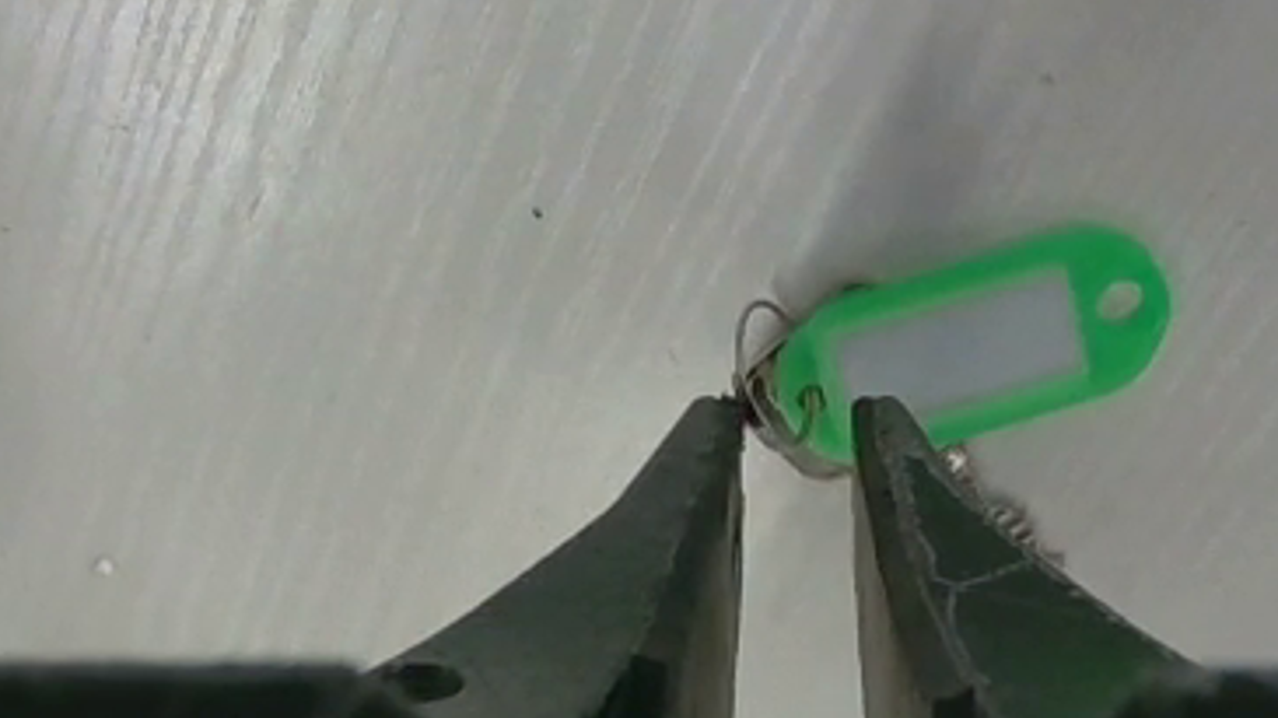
### Looking at the green tag seen at (1031, 330), how wide is it, in cm? Answer in a sentence.
The green tag seen at (1031, 330) has a width of 2.2 cm.

### Tell me the actual length of the green tag seen at (1031, 330). Use cm. Answer in a sentence.
Along its longest axis, the green tag seen at (1031, 330) measures 4.9 cm.

### what is distance of the green tag seen at (1031, 330) to the camera
Use cm. Answer in a sentence.
The image puts the green tag seen at (1031, 330) at a depth of 16.6 cm.

